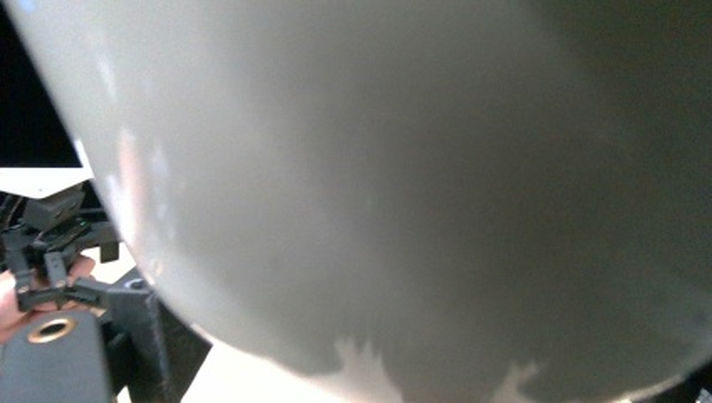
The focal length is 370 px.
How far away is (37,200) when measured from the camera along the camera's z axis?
1.036 ft

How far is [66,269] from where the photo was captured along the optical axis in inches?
12.45

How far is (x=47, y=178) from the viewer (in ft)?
1.077

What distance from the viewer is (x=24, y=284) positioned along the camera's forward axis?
304mm

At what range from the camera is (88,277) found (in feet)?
1.027
